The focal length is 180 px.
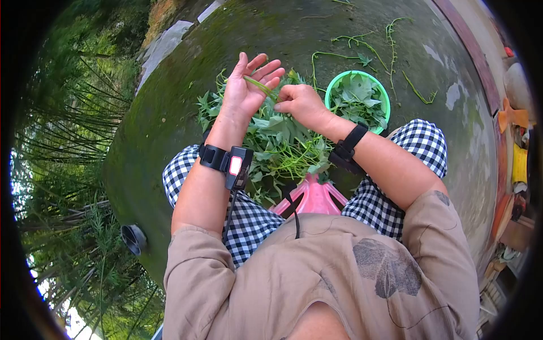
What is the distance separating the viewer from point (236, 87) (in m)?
0.28

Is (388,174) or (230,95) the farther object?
(230,95)

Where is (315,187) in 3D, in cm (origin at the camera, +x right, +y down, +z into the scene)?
(13.1, 5.5, 61.1)

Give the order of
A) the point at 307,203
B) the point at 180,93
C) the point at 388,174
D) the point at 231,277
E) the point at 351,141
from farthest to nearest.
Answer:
the point at 180,93, the point at 307,203, the point at 351,141, the point at 388,174, the point at 231,277

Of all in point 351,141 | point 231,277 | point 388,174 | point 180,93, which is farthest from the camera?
point 180,93

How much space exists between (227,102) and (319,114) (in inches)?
6.34

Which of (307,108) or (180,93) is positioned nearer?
(307,108)

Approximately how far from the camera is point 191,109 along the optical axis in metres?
0.80

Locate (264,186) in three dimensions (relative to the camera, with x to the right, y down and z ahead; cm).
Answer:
(-6.2, 6.8, 80.6)

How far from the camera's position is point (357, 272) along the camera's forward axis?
16.5 centimetres

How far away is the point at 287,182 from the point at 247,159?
555 millimetres

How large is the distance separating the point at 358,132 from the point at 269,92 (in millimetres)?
190

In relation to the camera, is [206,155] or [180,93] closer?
[206,155]

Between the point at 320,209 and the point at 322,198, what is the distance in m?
0.06

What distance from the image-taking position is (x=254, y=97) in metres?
0.31

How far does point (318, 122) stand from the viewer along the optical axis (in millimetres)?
284

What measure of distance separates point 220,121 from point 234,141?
44mm

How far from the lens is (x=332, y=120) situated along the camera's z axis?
0.27 meters

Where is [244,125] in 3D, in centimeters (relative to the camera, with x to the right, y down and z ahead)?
(-5.8, -8.1, 29.6)

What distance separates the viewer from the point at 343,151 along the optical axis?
285 mm

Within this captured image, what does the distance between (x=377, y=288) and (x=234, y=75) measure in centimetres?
39.6

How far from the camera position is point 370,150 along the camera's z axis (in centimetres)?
25.2

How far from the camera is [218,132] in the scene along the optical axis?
0.28 meters
